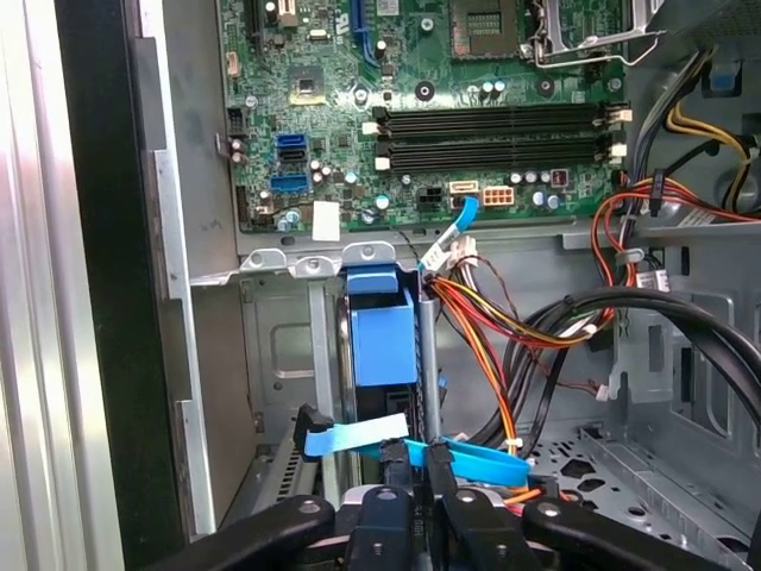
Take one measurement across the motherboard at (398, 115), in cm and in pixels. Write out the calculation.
Physical size ≈ 24.3 cm
Edge pixels: (227, 115), (629, 115)
Size in pixels = 629 − 227 = 402 px
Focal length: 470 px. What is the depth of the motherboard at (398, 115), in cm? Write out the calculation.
Distance from the camera = focal length × physical size / size in pixels = 470 × 24.3 / 402 = 28.4 cm
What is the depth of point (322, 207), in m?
0.246
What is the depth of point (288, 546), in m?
0.097
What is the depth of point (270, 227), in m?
0.296
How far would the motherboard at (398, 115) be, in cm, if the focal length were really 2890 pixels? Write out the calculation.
Distance from the camera = focal length × physical size / size in pixels = 2890 × 24.3 / 402 = 174.7 cm
